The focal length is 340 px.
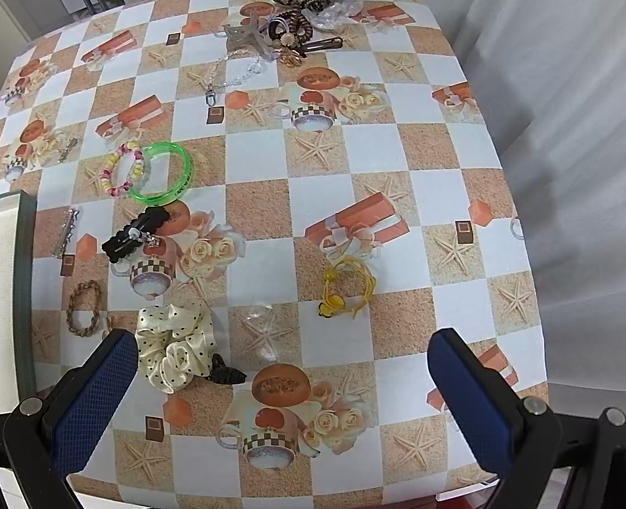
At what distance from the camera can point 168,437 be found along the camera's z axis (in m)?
0.280

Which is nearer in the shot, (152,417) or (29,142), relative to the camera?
(152,417)

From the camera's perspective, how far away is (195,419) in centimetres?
28.8

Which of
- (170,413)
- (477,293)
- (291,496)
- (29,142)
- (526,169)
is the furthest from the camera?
(526,169)

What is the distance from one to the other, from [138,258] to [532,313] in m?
0.430

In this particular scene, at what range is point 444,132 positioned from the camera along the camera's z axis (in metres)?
0.379

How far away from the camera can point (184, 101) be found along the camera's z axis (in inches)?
14.86

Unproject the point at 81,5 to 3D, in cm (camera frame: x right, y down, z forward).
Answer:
(-82.0, -90.0, 78.3)

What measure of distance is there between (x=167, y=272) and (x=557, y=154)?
58.7 centimetres

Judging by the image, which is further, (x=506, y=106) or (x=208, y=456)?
(x=506, y=106)

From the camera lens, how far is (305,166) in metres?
0.359

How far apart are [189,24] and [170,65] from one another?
9.0 cm

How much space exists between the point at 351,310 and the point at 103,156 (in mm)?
341

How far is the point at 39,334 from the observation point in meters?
0.296

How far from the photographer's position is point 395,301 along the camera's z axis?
1.071 ft

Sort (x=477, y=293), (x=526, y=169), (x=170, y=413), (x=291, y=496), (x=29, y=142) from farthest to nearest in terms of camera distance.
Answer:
1. (x=526, y=169)
2. (x=29, y=142)
3. (x=477, y=293)
4. (x=170, y=413)
5. (x=291, y=496)

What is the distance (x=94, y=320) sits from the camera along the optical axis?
1.000ft

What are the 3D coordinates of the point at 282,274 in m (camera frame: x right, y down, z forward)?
(-0.029, 0.019, 0.329)

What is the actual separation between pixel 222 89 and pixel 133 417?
0.391m

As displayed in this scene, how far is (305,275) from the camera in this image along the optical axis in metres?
0.330

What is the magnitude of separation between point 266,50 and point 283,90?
0.072 meters

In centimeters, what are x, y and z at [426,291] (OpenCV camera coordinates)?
(11.4, 3.8, 32.9)

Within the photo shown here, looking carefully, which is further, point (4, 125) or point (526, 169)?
point (526, 169)
